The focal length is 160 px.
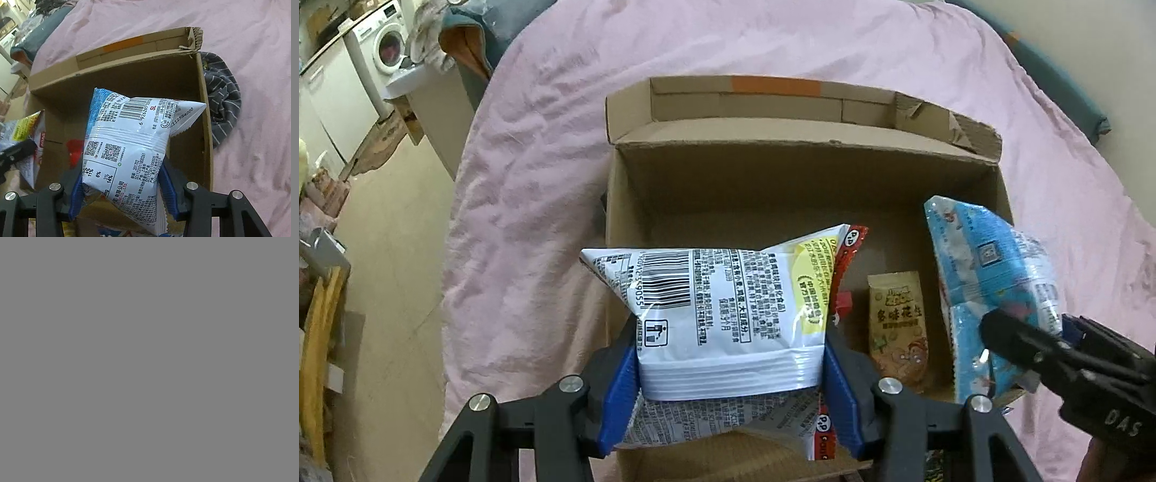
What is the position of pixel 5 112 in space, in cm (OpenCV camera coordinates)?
(-191.9, -7.5, 156.1)

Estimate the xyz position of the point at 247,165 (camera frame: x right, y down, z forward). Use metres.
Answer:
(0.160, 0.072, 0.200)

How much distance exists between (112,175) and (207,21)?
0.523 metres

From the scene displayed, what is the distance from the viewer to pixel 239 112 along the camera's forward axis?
226mm

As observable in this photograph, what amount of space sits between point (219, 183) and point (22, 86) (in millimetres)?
2626

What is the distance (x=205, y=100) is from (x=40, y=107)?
0.272 m

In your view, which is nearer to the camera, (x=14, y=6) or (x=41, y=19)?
(x=41, y=19)

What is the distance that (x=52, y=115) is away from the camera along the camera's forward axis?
0.901ft

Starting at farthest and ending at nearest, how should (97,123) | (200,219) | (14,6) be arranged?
(14,6)
(97,123)
(200,219)

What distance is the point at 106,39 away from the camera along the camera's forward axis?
0.475 metres

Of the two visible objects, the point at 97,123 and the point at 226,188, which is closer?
the point at 97,123

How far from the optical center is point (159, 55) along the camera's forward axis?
16.2 centimetres

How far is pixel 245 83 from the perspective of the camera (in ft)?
0.883

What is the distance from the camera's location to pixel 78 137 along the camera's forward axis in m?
0.289

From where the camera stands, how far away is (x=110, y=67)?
17.8cm

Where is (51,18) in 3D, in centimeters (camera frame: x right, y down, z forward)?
(-39.3, -44.2, 49.7)

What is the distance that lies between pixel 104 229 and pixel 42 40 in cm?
59.2

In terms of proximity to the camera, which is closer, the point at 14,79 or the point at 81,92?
the point at 81,92

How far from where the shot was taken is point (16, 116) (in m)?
1.401

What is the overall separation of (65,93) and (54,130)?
91 mm

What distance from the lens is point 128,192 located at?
0.081 metres

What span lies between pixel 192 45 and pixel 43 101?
27.2 centimetres

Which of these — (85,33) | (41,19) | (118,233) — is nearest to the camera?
(118,233)
